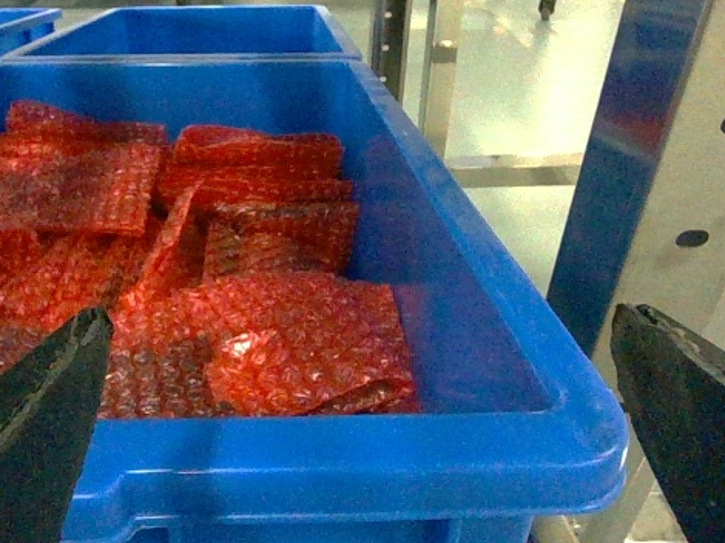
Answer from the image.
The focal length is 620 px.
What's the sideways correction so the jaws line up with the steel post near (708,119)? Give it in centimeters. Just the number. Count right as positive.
13.4

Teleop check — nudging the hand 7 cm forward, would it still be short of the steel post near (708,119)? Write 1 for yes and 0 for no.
1

